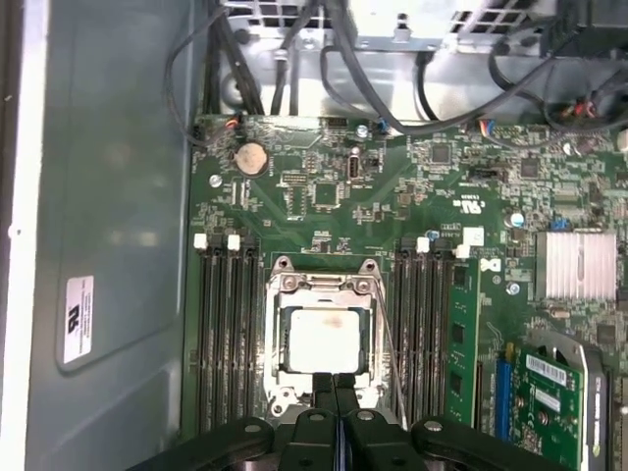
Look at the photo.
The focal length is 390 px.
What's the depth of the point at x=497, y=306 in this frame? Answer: Approx. 249 millimetres.
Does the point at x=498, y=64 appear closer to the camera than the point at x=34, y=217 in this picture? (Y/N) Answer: N.
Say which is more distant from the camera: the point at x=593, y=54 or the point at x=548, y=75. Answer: The point at x=548, y=75.
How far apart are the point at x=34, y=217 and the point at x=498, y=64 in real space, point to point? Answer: Approx. 287 millimetres.
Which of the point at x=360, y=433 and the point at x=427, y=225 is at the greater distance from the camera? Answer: The point at x=427, y=225.
